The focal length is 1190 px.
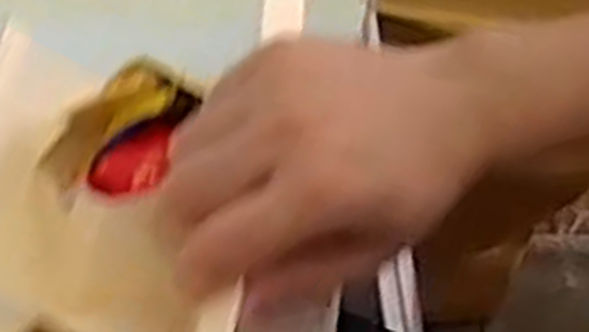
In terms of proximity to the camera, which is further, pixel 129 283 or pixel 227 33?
pixel 227 33

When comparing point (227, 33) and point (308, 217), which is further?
point (227, 33)

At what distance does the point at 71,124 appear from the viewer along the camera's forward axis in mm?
516

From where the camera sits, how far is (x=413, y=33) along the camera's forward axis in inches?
37.67

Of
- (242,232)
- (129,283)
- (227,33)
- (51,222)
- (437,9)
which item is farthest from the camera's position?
(437,9)

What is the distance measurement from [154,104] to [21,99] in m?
0.063

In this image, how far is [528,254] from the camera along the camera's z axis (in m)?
1.309

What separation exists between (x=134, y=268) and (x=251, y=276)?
5.9 cm

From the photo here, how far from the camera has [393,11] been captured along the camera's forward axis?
95.1 cm

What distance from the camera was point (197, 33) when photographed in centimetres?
62.1

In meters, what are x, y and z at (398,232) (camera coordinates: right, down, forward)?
(0.039, 0.025, 0.450)

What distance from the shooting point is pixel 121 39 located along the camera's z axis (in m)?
0.627

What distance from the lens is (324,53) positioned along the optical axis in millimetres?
471

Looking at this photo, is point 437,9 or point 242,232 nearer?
point 242,232

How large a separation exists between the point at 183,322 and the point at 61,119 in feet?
0.395

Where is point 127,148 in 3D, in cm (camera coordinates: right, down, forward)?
(-7.1, -0.8, 50.8)

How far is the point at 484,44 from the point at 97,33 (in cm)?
23.5

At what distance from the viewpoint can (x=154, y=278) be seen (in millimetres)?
460

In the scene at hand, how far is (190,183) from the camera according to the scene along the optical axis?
1.462 feet

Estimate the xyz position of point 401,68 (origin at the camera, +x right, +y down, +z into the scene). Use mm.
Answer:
(43, -39, 476)

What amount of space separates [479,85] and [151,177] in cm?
14.0

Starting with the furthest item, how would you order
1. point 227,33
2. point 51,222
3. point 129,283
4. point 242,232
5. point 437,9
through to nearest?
point 437,9 → point 227,33 → point 51,222 → point 129,283 → point 242,232

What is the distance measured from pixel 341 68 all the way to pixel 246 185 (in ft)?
0.230
